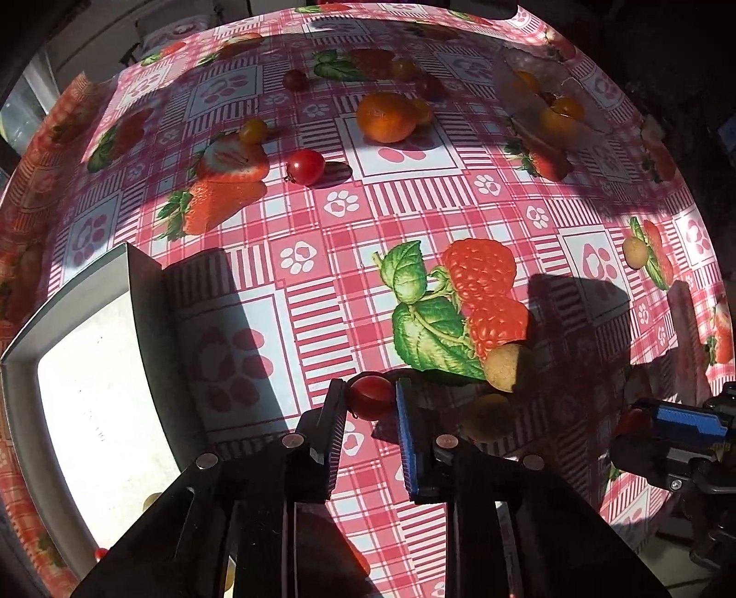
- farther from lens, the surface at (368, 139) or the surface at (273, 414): surface at (368, 139)
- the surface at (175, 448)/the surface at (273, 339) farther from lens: surface at (273, 339)
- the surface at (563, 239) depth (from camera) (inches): 6.3
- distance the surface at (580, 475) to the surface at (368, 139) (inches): 10.5
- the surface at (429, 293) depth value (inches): 5.7
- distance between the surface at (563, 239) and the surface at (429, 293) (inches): 4.4
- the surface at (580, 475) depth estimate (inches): 5.0
